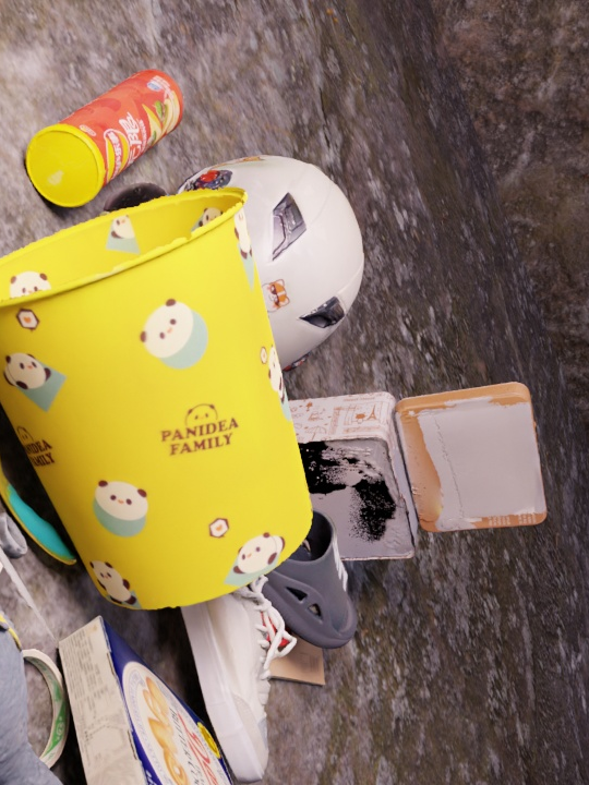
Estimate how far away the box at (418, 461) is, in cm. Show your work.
Opposite edges: (304, 468), (541, 468)
True size across the line of sight ≈ 24.8 cm
Size in pixels = 541 − 304 = 237 px
Focal length ≈ 1000 px
Distance from the camera = focal length × true size / size in pixels = 1000 × 24.8 / 237 = 104.6 cm
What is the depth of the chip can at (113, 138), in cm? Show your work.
Opposite edges: (32, 185), (182, 92)
True size across the line of sight ≈ 16.4 cm
Size in pixels = √((182 − 32)² + (185 − 92)²) = 176 px
Distance from the camera = focal length × true size / size in pixels = 1000 × 16.4 / 176 = 93.2 cm
